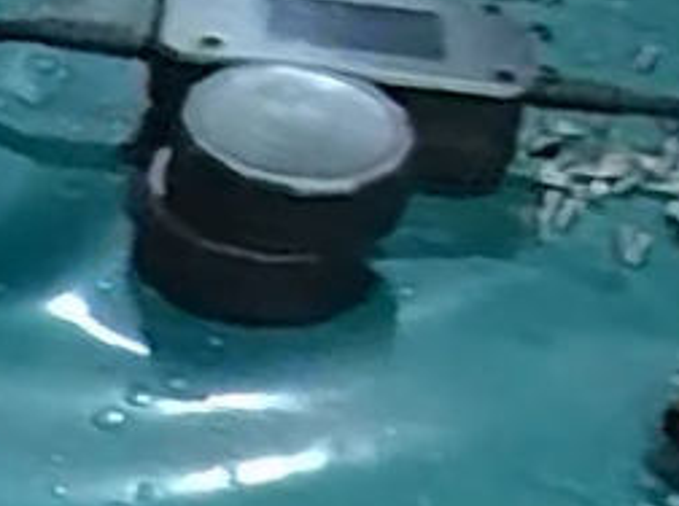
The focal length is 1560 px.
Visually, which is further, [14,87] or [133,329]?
[14,87]

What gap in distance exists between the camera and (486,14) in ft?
1.744

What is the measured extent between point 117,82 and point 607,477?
0.656 feet

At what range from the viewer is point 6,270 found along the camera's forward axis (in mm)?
438

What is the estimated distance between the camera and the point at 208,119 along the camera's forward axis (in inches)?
16.75

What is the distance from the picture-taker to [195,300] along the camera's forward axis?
43.1 centimetres

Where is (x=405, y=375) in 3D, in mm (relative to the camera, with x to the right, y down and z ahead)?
(18, 34, 436)

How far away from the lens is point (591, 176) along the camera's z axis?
1.684ft

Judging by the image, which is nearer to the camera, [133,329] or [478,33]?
[133,329]

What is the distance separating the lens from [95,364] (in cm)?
41.8

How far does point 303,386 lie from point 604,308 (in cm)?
9.8

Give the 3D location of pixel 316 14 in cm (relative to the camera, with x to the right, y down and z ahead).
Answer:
(-0.8, -7.7, 50.6)

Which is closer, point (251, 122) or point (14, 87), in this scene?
point (251, 122)

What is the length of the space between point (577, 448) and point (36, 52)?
0.217m

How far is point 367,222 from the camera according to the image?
427mm

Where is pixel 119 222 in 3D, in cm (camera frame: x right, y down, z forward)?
(-6.6, -0.9, 46.4)

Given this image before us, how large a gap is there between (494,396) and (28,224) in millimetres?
144

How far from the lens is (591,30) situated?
23.62 inches

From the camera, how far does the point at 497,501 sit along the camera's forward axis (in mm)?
402

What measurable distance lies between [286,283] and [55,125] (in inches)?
4.45

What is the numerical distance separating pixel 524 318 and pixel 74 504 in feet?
0.496
